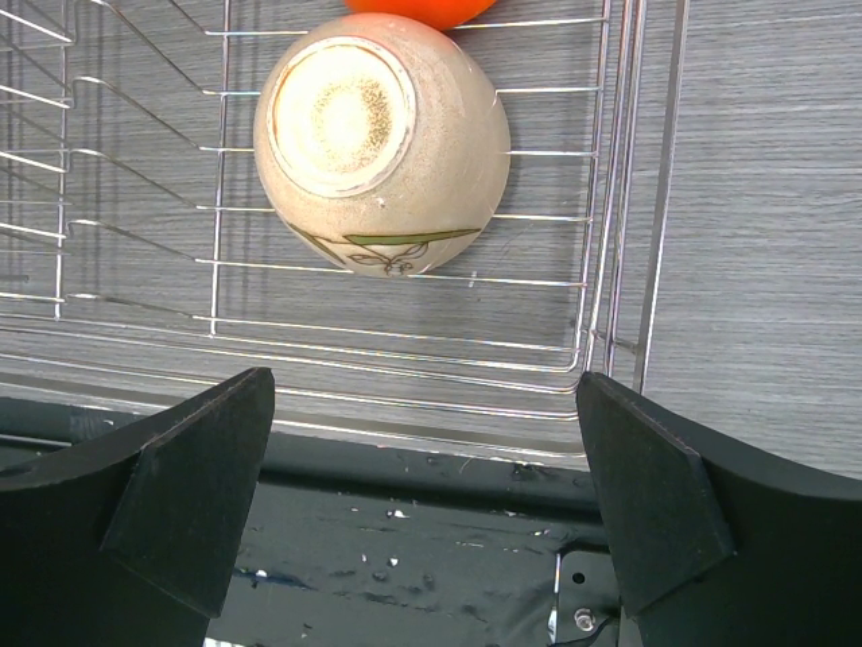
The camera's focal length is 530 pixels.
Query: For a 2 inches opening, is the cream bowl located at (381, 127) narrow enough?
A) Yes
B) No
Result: B
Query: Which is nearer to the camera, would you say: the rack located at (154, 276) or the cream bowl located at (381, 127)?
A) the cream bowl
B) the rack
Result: A
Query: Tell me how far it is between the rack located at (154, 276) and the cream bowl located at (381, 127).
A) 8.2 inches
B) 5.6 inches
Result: A
